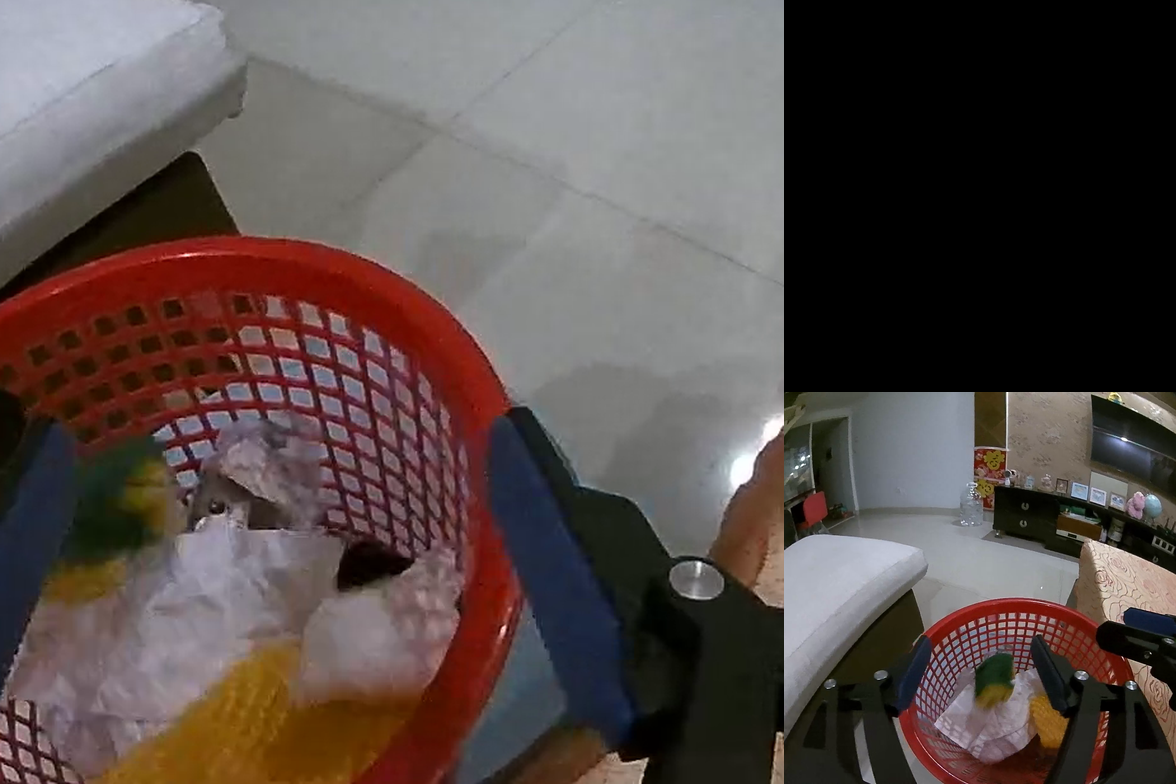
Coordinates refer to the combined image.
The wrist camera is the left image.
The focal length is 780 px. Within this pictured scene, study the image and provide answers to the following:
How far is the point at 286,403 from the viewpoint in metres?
0.270

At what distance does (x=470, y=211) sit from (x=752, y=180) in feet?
1.129

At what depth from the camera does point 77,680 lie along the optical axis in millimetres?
224

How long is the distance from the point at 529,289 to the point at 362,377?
0.601m

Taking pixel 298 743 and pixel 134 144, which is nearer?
pixel 298 743

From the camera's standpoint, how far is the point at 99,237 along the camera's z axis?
1.611ft

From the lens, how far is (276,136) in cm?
107.4

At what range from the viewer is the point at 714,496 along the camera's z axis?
2.103 ft

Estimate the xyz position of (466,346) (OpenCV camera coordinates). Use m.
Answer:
(0.018, -0.011, 0.190)

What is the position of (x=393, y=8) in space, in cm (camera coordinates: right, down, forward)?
(1.5, -65.0, 123.0)

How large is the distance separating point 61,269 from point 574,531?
1.525 feet

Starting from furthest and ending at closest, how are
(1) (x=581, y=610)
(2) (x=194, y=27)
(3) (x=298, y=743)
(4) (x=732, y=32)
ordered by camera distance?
(4) (x=732, y=32)
(2) (x=194, y=27)
(3) (x=298, y=743)
(1) (x=581, y=610)

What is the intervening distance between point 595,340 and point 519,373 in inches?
3.31

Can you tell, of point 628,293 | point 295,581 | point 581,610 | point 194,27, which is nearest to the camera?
point 581,610

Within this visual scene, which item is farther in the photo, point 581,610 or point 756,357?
point 756,357

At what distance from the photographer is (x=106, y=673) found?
22.4 cm

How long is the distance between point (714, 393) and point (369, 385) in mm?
554

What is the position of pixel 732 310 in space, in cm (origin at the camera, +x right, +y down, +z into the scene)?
(34.7, -6.8, 74.3)

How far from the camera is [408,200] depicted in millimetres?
932

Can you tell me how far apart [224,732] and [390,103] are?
999 mm

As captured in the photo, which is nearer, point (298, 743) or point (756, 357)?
point (298, 743)

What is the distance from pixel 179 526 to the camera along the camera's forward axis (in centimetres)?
24.6

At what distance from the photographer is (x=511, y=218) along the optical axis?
2.884 ft
